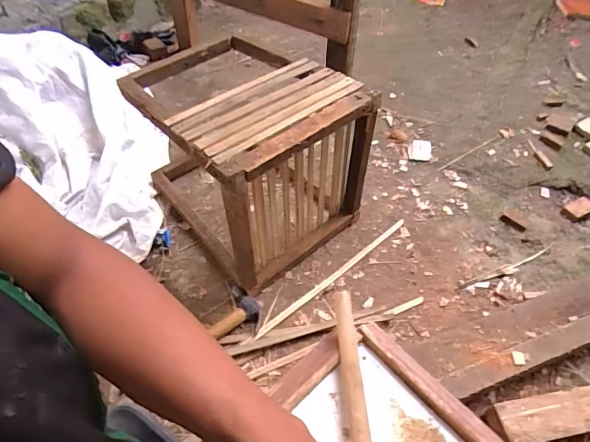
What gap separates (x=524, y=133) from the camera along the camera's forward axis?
1093mm

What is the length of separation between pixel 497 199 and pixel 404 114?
341 mm

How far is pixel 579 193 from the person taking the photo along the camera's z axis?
0.987 metres

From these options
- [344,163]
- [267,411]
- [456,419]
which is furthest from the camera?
[344,163]

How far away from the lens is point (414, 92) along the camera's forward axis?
1200 millimetres

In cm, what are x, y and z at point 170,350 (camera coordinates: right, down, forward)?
(-9.1, 9.4, 30.8)

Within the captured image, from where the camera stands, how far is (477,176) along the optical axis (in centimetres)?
99.5

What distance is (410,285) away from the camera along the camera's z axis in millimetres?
789

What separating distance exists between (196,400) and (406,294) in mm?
555

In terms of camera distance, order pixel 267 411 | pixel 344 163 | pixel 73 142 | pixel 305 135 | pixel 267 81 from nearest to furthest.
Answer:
1. pixel 267 411
2. pixel 305 135
3. pixel 267 81
4. pixel 344 163
5. pixel 73 142

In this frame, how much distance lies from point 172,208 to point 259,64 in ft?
1.846

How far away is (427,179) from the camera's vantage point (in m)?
0.978

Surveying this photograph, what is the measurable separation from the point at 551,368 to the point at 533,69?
3.235ft

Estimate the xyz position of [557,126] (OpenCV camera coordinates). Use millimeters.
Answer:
(687, -247, 1107)

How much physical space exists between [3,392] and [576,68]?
1.620m

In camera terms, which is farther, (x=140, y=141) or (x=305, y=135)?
(x=140, y=141)

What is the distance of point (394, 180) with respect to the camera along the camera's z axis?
0.970 metres

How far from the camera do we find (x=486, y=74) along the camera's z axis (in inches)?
49.79

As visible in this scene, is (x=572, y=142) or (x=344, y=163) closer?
(x=344, y=163)

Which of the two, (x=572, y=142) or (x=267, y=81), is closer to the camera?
(x=267, y=81)

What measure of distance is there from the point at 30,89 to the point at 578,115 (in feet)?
4.416

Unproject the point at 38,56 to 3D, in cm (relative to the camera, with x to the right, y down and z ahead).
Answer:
(-55.1, -35.5, 90.8)

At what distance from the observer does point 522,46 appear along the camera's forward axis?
4.551 feet
